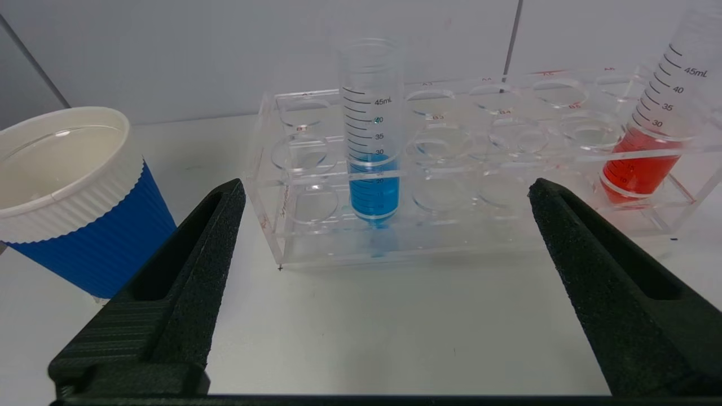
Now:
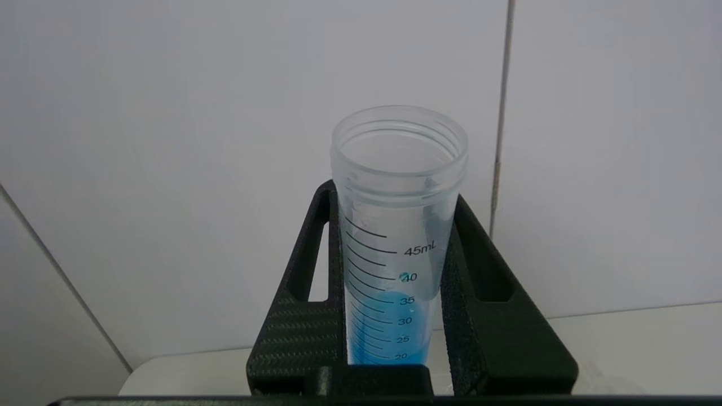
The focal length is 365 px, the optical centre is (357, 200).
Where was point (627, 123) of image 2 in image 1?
out of view
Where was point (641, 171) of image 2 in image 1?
out of view
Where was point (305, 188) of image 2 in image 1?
out of view
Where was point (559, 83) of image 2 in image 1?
out of view
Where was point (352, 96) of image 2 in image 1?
out of view
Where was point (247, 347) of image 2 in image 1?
[226, 130]
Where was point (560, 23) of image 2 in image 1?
out of view
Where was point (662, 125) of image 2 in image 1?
out of view
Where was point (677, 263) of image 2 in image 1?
out of view
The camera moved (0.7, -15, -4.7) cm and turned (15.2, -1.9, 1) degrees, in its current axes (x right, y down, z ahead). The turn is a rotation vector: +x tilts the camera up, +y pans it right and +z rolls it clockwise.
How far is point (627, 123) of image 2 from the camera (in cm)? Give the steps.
Same point in image 1: out of view, so can't triangulate
Estimated depth ≈ 29.4 cm
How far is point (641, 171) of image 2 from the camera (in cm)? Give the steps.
Same point in image 1: out of view, so can't triangulate
Estimated depth ≈ 32.0 cm
